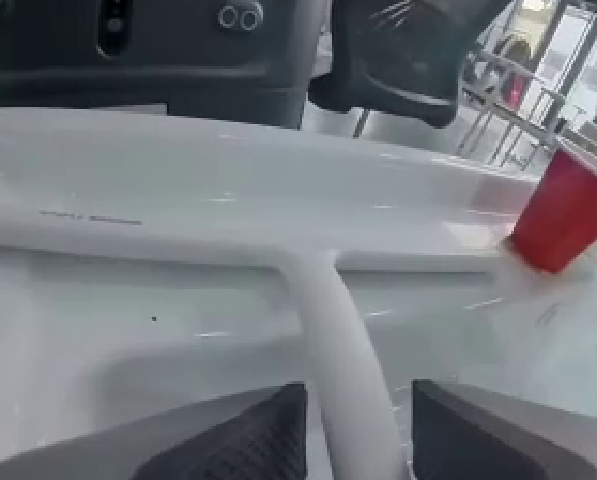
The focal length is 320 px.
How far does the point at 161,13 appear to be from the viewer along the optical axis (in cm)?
24.5

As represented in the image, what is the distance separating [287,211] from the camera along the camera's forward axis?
0.521 ft

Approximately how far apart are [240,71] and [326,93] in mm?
376

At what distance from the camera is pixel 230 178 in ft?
0.511

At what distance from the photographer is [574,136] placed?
3.142 metres

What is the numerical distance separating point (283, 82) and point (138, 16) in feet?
0.634

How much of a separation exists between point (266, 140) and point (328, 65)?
578 millimetres

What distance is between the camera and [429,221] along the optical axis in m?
0.185

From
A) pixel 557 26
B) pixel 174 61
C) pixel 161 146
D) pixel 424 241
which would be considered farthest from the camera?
pixel 557 26

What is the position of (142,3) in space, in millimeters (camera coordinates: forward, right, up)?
(230, -140, 197)

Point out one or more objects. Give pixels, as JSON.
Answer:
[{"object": "handle", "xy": [334, 313]}]

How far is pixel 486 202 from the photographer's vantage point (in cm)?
21.3

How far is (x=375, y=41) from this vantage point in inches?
24.07

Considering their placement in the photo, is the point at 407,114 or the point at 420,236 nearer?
the point at 420,236

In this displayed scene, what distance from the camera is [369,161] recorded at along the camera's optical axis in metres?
0.176

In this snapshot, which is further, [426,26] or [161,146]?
[426,26]

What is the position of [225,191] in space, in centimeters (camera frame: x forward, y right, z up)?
(15.7, -3.6, 2.3)

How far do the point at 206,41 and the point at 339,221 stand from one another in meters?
0.251
